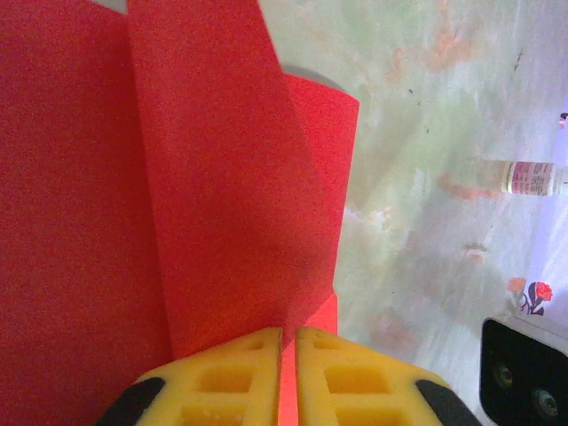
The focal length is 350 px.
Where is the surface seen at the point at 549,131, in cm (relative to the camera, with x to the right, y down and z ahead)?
(37.1, -11.3, 48.2)

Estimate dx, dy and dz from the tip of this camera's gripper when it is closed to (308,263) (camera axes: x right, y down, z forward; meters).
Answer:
(0.006, -0.016, 0.000)

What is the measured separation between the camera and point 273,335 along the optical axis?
0.268 ft

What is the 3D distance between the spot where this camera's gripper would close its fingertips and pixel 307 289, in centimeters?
1.0

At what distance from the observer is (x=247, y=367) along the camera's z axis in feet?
0.229

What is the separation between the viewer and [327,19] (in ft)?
0.313

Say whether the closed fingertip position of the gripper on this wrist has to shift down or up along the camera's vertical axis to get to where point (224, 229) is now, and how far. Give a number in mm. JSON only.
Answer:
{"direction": "up", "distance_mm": 26}

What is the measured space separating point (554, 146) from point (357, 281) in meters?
0.588

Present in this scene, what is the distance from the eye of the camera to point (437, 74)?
157mm

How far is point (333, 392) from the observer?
69mm

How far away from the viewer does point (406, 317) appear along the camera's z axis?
0.580 ft

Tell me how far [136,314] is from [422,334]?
0.181 meters

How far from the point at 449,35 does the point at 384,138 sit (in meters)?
0.075

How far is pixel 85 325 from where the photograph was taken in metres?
0.059

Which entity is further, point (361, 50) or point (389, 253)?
point (389, 253)

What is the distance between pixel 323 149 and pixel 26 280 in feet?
0.235

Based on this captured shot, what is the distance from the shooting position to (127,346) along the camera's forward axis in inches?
2.56

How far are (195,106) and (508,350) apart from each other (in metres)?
0.142

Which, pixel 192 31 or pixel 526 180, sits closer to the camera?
pixel 192 31

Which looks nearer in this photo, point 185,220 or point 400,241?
point 185,220

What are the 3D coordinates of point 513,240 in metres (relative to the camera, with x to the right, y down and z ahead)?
(0.262, 0.031, 0.395)

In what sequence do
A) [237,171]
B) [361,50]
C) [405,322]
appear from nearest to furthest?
[237,171] < [361,50] < [405,322]

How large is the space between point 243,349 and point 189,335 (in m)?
0.012

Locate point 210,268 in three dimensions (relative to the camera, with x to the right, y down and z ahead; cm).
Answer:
(-1.5, 1.2, 7.2)

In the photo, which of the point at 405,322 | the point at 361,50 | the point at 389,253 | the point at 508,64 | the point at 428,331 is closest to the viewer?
the point at 361,50

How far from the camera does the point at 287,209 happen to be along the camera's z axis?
8.5cm

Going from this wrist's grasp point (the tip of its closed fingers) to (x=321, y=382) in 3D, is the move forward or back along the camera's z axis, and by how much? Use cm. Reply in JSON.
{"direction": "back", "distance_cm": 3.2}
